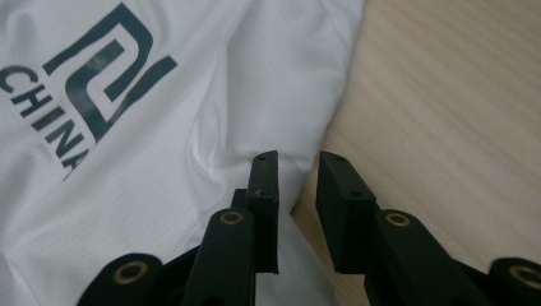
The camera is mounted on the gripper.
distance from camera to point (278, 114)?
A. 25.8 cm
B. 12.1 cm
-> B
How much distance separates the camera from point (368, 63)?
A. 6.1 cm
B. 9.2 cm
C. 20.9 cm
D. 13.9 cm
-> D
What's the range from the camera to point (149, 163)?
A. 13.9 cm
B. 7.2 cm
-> A
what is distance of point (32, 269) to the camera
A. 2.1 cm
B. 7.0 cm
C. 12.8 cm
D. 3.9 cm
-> C
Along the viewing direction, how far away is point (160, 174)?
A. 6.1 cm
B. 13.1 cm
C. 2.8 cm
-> B
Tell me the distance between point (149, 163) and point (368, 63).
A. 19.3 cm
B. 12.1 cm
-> B
